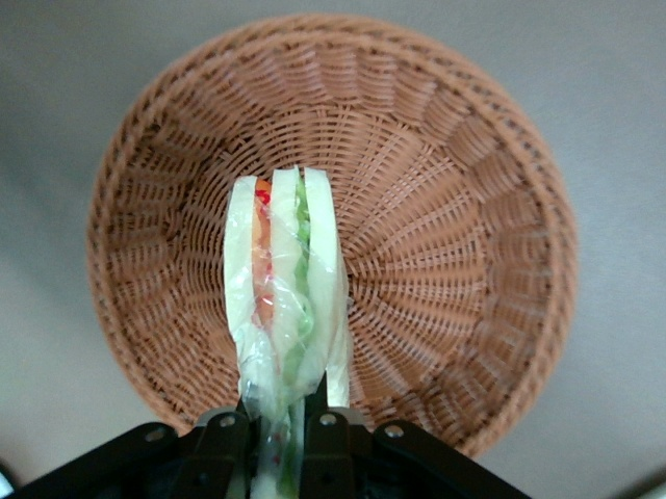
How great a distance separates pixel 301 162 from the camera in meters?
0.262

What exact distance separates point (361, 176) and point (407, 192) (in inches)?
1.22

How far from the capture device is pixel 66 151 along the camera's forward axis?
11.81 inches

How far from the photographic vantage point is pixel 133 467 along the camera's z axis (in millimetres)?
96

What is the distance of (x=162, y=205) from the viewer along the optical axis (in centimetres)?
27.1

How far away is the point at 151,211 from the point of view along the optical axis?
26.8 cm

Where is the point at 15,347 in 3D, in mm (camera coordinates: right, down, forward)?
(-282, 82, 354)

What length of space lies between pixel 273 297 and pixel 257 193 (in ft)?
0.142

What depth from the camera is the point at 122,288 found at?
0.872 ft

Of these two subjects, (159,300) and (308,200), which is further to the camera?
(159,300)

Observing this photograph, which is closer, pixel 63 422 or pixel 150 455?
pixel 150 455

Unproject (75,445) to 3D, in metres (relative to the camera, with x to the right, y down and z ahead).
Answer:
(-0.241, 0.177, 0.371)

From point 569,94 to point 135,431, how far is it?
0.902ft

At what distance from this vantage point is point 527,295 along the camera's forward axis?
0.769 feet

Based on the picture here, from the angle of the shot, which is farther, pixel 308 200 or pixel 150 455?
pixel 308 200

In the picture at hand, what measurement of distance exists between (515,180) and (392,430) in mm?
160

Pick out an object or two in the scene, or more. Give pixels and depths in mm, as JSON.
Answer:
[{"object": "sandwich", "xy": [284, 300], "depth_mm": 143}]

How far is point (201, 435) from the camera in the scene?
111 mm
